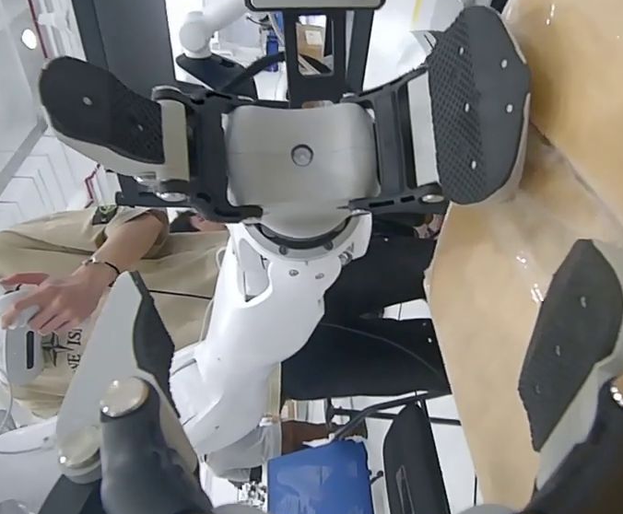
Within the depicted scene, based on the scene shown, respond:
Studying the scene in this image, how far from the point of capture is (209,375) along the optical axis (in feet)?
1.550

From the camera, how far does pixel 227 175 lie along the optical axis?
177 millimetres

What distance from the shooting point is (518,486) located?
0.151 meters

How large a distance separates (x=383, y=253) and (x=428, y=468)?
0.578 metres

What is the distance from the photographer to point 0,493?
0.448 meters

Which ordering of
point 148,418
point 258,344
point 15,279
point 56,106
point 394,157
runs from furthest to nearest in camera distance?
point 15,279 → point 258,344 → point 394,157 → point 56,106 → point 148,418

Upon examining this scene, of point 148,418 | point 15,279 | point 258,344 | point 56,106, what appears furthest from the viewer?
point 15,279

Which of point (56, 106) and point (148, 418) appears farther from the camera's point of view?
point (56, 106)

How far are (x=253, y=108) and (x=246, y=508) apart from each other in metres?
0.142

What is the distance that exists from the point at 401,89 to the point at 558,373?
0.391ft

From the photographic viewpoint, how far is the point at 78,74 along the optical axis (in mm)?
118

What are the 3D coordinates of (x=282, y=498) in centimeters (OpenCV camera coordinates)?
(-7.9, 69.0, 133.4)

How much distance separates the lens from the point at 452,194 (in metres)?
0.143

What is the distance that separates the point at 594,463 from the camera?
0.059 meters

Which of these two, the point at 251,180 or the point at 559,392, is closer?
the point at 559,392

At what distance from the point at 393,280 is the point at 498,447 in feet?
2.382

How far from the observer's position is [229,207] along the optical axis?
17.9 centimetres

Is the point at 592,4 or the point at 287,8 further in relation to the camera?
the point at 287,8

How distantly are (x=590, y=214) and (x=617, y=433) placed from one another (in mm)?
69

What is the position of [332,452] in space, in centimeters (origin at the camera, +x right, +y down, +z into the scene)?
(6.3, 59.8, 139.4)

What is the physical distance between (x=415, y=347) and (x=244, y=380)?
0.502m

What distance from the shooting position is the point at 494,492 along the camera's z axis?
0.538 ft

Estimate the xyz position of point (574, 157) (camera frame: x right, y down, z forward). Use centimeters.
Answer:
(7.3, -2.7, 11.3)
